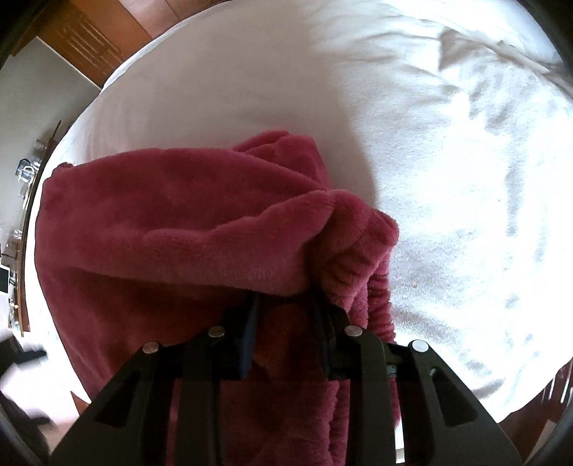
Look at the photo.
Query: depth from camera for the sheet located at <447, 179>
I need it in cm. Just the number.
Result: 16.4
Query: depth from camera for the pants located at <161, 222>
I need it in cm. Just the number.
Result: 12.8
Query: depth from camera for point <224, 251>
I need it in cm. Just the number.
Result: 9.4
Query: depth from camera for point <220, 274>
I need it in cm. Just the number.
Result: 9.6
Query: depth from camera for point <207, 108>
I need it in cm. Just the number.
Result: 24.1
Query: depth from camera for point <307, 331>
I need it in cm. Just the number.
Result: 11.0
Query: Let me know the depth of point <248, 57>. I need it in cm. Just the number.
Result: 23.9
Query: Tell me the distance from the viewpoint to point <316, 79>. I need it in cm. Just the number.
Result: 21.2
